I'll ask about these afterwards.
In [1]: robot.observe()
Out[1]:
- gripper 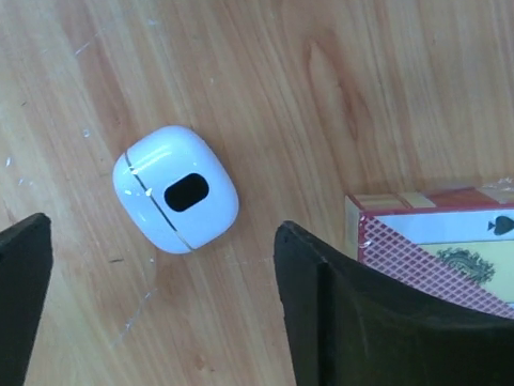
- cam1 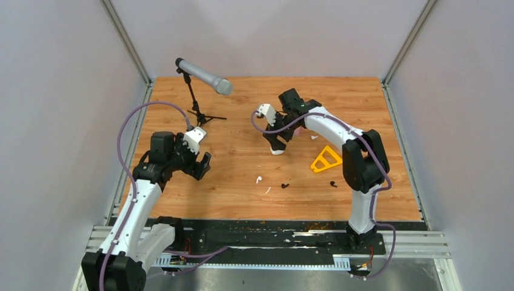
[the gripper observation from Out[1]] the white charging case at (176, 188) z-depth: 187 mm
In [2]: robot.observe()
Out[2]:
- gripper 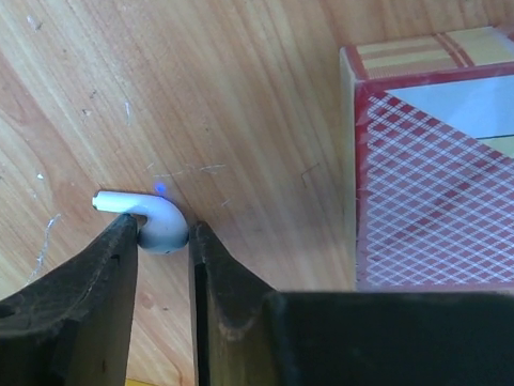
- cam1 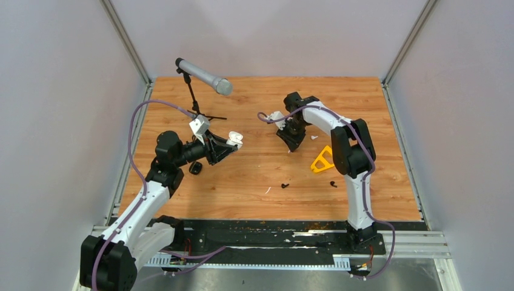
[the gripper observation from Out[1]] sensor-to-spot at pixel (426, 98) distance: 211 mm
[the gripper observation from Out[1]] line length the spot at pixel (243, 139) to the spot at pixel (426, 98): 81 mm
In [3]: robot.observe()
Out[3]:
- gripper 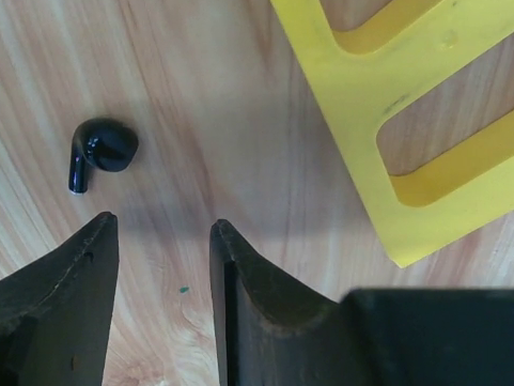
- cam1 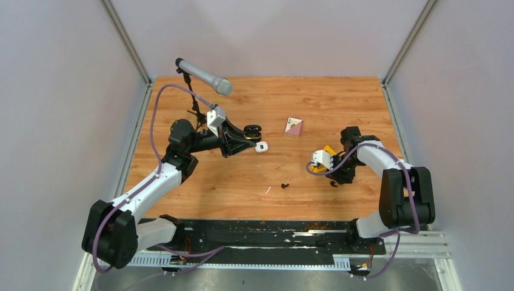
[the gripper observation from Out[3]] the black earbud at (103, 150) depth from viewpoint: 128 mm
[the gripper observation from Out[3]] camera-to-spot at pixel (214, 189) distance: 152 mm
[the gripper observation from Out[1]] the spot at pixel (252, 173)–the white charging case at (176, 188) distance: 41 mm
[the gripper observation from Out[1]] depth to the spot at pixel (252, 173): 213 mm
